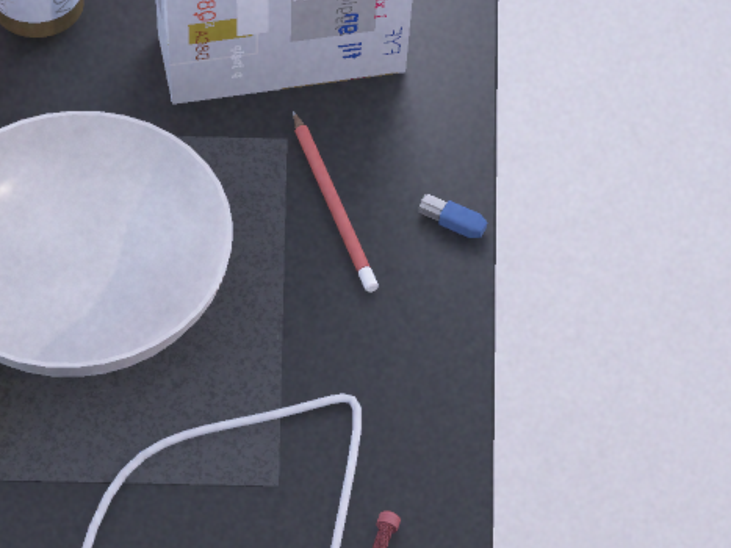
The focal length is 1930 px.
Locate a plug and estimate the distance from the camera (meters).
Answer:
(453, 216), 1.219 meters

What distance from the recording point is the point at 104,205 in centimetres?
121.4

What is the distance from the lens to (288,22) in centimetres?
123.4

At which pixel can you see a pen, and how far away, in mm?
(335, 205), 1223 mm

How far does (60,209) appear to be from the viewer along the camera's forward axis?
47.70 inches

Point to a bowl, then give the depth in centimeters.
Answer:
(74, 243), 120.1 centimeters

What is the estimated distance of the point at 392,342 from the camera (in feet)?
3.860

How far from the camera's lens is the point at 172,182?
1201 mm

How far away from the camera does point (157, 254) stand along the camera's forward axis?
119.7cm

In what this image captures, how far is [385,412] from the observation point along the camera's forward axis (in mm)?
1148

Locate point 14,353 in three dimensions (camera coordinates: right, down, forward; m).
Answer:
(-0.207, 0.047, 1.137)

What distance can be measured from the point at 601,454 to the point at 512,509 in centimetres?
10.6

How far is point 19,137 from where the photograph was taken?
119.5 centimetres

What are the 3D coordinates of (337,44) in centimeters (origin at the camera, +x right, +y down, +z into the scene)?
(-1.8, -15.0, 126.2)
